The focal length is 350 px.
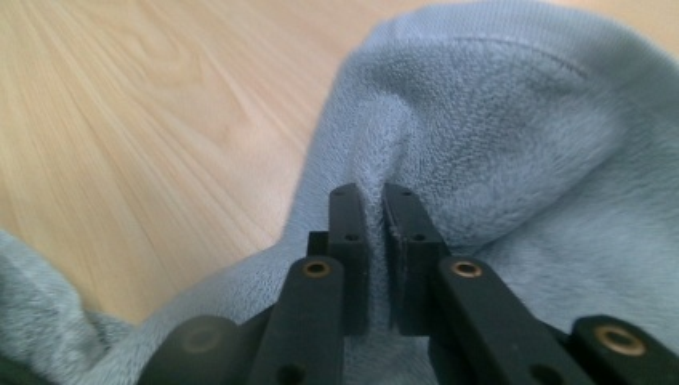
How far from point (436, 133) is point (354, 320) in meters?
0.080

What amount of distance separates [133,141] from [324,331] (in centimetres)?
18.1

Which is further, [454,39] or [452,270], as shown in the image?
[454,39]

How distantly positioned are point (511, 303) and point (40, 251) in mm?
194

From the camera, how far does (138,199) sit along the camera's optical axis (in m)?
0.168

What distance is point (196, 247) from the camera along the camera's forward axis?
0.150 meters

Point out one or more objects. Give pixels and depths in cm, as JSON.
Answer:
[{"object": "blue towel", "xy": [513, 161], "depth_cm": 12.3}]

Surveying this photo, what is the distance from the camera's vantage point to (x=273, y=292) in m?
0.106

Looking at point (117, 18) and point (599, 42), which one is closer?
point (599, 42)

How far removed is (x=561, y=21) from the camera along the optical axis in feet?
0.410

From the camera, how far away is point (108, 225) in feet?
0.531

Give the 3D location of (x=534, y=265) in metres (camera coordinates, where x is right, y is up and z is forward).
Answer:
(0.065, -0.024, 0.115)

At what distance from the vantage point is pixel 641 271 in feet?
0.343

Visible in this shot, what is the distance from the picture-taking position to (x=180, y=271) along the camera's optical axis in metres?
0.145

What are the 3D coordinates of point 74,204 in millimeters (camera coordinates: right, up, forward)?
(-131, -6, 171)

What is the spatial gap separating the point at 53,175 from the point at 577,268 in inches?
9.49

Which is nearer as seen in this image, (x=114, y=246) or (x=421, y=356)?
(x=421, y=356)

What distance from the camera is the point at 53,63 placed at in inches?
9.53
